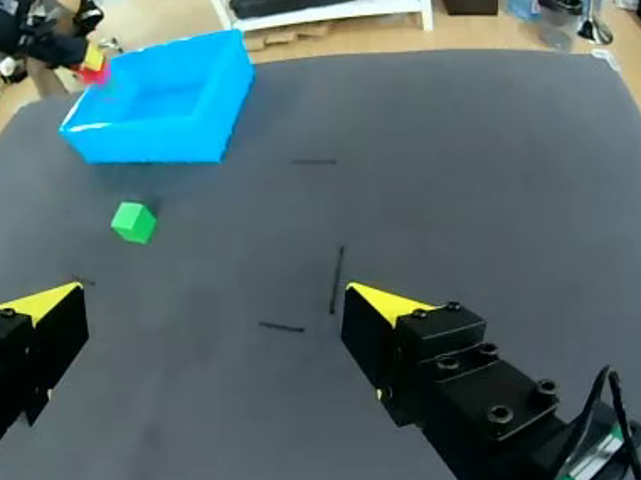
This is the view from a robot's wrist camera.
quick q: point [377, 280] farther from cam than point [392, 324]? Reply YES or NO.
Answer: YES
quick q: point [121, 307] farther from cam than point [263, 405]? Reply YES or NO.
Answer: YES
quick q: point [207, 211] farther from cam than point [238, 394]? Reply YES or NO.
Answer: YES
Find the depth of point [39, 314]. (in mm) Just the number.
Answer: 72
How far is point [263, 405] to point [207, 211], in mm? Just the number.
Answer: 195
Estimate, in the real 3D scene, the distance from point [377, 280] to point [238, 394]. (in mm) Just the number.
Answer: 136
